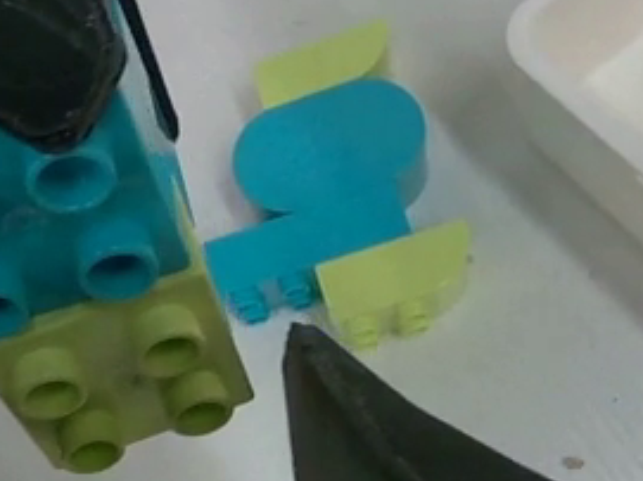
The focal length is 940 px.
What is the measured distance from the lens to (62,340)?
11.3 cm

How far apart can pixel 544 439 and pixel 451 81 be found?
0.412ft

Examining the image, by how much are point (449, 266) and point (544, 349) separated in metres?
0.045

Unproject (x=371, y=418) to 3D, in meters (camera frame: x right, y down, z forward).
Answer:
(0.005, 0.019, 0.106)

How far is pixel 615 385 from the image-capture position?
0.993 feet

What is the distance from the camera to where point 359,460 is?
9.7 cm

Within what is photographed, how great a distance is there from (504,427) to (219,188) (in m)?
0.126

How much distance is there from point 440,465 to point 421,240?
0.661 ft

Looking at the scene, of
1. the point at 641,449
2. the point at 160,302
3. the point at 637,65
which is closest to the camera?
the point at 160,302

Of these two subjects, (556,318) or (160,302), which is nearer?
(160,302)

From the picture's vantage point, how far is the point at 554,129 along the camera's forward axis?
29.6 cm

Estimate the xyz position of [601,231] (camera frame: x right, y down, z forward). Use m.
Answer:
(0.087, -0.003, 0.319)

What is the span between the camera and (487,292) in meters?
0.317

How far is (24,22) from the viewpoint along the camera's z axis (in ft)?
0.276

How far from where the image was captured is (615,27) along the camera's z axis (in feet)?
1.043

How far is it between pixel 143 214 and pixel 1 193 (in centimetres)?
1.6

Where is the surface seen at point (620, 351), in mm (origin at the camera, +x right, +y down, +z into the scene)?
(89, 34, 306)

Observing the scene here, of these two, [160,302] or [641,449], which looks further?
[641,449]

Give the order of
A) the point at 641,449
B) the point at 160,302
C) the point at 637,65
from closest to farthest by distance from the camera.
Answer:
the point at 160,302 → the point at 641,449 → the point at 637,65

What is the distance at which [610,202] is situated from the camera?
0.305 m

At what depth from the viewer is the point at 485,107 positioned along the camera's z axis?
0.338 m

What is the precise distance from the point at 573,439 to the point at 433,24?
0.498 ft

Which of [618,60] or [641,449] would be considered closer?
[641,449]
